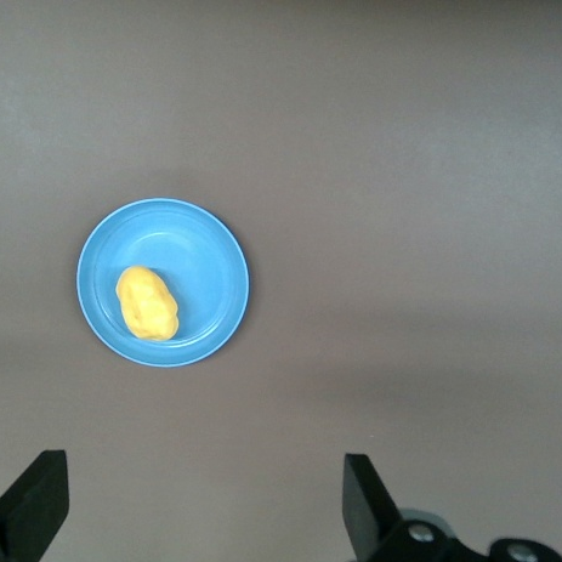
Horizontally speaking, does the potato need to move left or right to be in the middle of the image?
right

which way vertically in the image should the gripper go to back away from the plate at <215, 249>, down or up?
down

